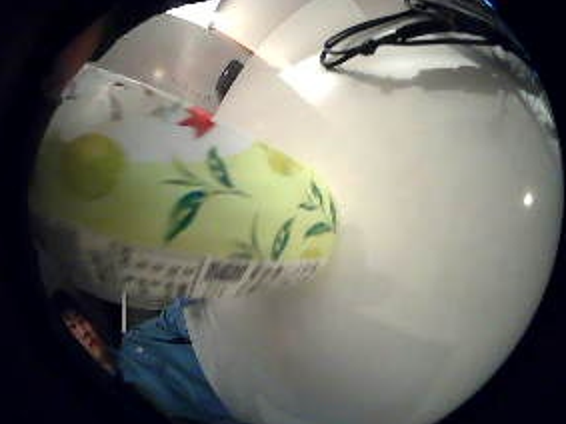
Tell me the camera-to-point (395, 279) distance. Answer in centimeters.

About 3.7 centimetres.

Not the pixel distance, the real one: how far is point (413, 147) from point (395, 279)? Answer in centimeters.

About 4.3 centimetres.

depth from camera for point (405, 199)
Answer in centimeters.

About 3.9 centimetres.

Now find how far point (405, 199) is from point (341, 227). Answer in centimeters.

About 2.5 centimetres.

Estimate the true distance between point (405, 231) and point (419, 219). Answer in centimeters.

About 0.6 centimetres.

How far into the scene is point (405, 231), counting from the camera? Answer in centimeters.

About 3.7 centimetres.

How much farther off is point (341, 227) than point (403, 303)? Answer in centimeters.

About 2.2 centimetres.

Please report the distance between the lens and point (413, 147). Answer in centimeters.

About 3.7 centimetres.

